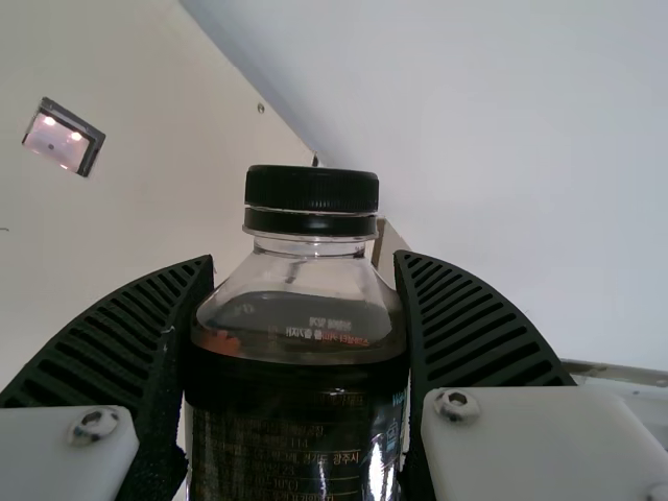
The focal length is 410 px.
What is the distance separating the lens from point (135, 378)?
0.258 ft

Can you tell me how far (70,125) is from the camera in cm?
37.3

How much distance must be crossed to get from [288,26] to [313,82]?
9.4cm

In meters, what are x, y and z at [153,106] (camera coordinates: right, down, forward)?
(-0.199, -0.151, 0.447)

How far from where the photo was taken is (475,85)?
1.746 feet

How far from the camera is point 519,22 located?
1.476ft

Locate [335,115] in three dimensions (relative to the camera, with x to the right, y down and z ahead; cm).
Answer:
(0.2, -20.6, 65.3)

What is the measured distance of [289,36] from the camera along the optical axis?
21.27 inches

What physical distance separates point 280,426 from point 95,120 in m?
0.410

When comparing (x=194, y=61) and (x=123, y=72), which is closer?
(x=123, y=72)

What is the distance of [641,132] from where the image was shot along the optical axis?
0.522 m

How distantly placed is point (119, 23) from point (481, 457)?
0.492m

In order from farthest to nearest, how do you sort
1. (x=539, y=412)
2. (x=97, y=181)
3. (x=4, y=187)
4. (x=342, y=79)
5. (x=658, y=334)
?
(x=658, y=334), (x=342, y=79), (x=97, y=181), (x=4, y=187), (x=539, y=412)

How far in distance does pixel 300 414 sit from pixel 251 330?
2.1 centimetres

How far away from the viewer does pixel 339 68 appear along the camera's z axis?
0.571 m

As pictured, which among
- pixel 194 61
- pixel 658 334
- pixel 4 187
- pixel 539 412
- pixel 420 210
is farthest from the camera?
pixel 658 334

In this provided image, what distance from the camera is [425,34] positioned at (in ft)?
1.630

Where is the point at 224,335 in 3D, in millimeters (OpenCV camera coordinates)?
(-25, 21, 92)

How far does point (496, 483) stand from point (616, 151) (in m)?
0.643

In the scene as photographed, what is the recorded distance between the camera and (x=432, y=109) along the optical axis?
1.921 feet

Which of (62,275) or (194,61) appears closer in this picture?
(62,275)

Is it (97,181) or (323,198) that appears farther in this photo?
(97,181)
